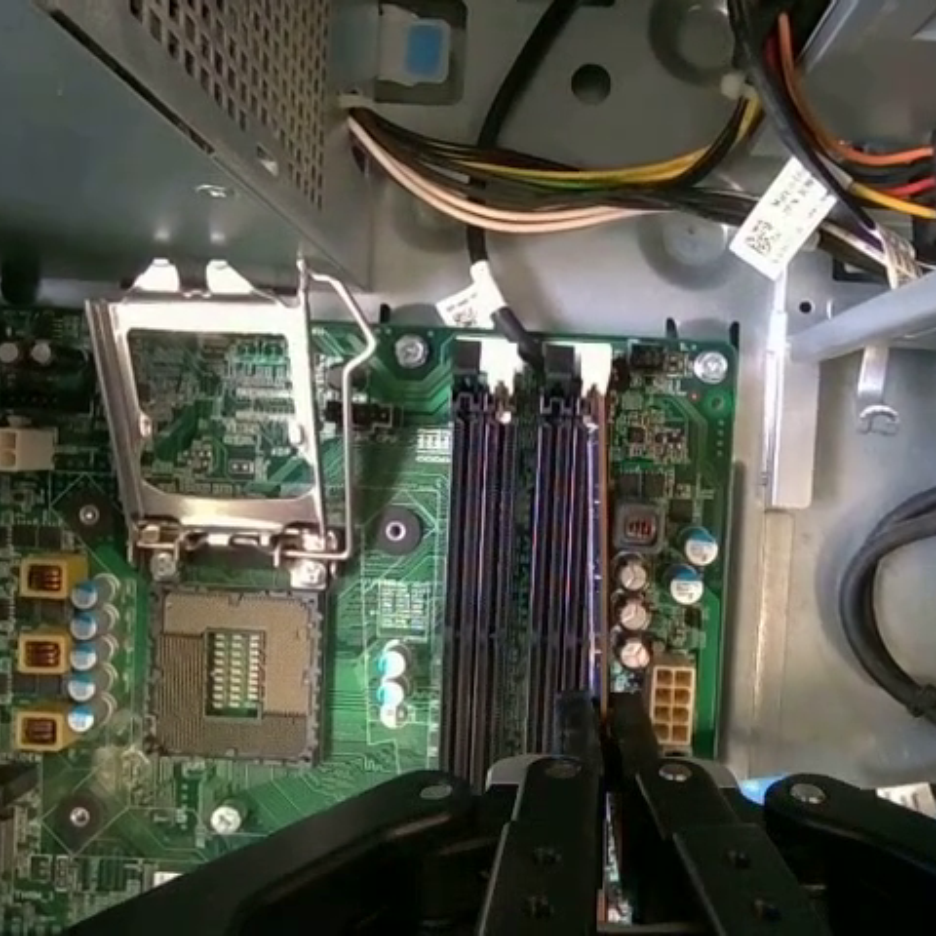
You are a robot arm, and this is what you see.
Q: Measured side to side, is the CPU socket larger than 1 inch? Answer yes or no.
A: yes
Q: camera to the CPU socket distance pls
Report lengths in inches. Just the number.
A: 7.4
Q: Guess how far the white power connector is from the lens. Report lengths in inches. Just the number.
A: 7.1
